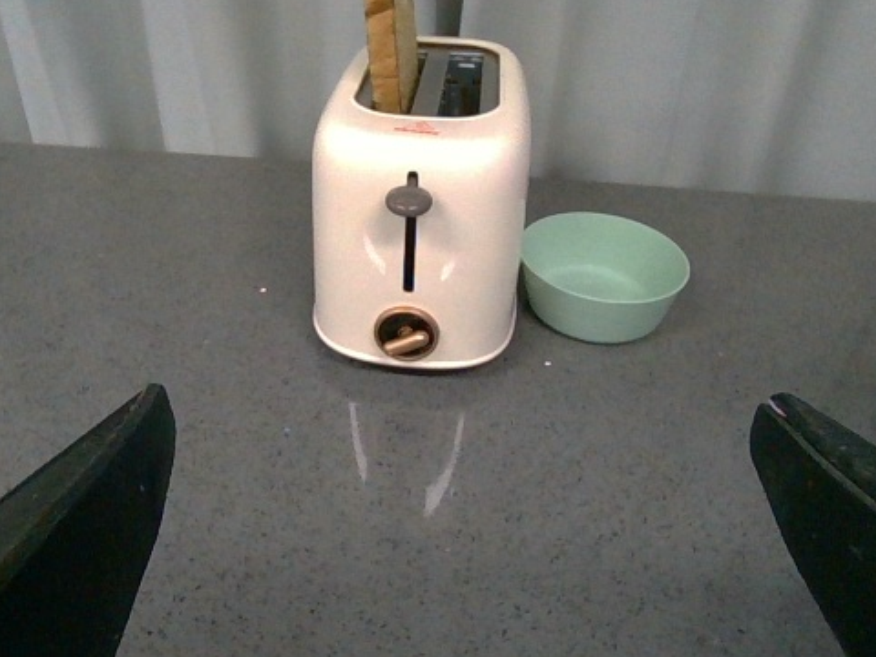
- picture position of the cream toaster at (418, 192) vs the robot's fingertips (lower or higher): Higher.
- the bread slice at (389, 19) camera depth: 41.1 cm.
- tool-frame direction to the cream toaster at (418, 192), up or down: Down.
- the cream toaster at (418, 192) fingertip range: 27.8 cm.
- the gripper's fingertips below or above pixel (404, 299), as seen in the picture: Below.
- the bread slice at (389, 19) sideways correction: 0.9 cm to the left.
